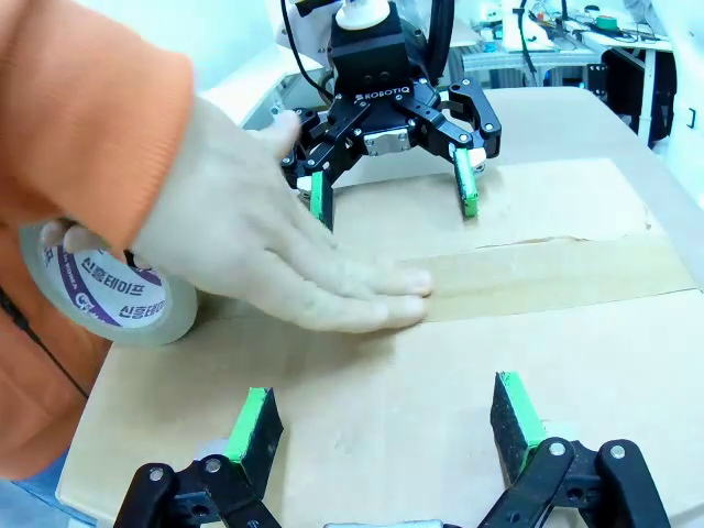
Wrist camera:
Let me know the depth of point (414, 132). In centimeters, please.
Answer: 23.7 centimeters
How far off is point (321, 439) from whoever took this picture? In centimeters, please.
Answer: 14.2 centimeters
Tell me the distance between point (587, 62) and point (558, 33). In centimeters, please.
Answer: 29.3 centimeters
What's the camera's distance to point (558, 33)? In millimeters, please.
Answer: 1434 millimeters
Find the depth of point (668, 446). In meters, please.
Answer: 0.105 meters
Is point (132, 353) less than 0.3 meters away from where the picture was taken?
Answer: yes
